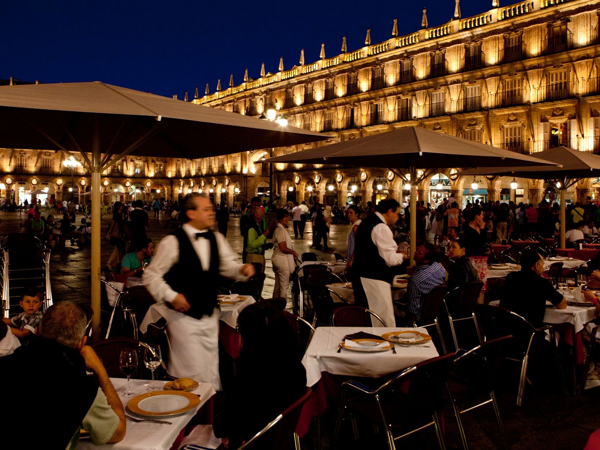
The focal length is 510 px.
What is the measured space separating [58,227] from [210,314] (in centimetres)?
2233

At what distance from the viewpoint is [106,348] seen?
2930 millimetres

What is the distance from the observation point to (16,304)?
551 cm

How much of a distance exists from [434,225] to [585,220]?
4.35 m

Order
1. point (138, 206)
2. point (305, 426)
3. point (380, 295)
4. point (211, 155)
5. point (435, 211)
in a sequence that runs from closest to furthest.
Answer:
point (305, 426) → point (380, 295) → point (211, 155) → point (138, 206) → point (435, 211)

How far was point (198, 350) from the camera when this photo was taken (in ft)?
10.1

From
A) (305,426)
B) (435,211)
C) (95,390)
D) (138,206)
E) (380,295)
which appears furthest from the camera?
(435,211)

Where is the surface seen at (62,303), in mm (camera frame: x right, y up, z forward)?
(-958, -315, 1996)

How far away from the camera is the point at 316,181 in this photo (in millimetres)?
36720

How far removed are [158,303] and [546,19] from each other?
27191mm

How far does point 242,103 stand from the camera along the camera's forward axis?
43968 mm

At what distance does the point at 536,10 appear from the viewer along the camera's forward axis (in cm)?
2541

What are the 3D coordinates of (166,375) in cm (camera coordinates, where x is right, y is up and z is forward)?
(-86, -96, 323)

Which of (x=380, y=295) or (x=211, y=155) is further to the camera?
(x=211, y=155)

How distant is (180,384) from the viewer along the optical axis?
8.29 ft

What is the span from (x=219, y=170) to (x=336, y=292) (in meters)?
41.7

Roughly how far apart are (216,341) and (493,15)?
28.6 meters

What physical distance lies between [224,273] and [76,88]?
174 cm

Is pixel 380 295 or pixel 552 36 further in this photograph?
pixel 552 36

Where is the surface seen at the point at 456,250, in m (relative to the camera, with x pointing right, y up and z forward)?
(1.69, -0.27, 5.70)

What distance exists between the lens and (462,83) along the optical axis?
28688 mm

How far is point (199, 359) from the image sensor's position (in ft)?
10.1
